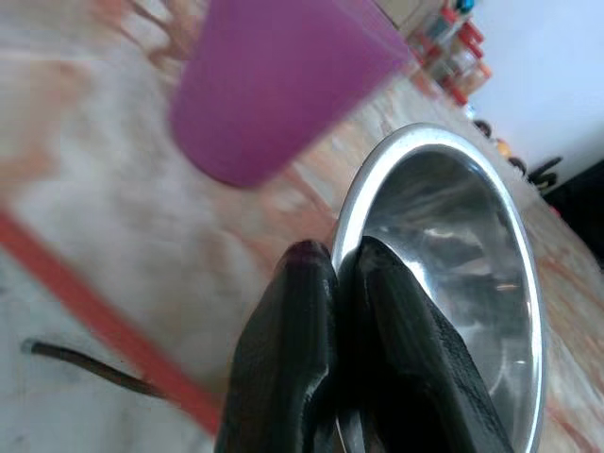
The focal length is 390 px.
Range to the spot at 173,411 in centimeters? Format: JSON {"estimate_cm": 11.4}
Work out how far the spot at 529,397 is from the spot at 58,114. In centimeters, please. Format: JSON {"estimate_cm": 20.8}
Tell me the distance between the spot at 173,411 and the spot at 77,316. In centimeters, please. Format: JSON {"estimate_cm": 4.0}
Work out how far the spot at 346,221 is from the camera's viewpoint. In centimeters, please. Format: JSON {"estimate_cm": 9.2}
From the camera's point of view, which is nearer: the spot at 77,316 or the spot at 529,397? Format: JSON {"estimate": "spot at 77,316"}
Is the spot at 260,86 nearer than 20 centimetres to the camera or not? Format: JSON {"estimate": true}
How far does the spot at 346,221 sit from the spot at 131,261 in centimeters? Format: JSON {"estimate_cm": 7.8}
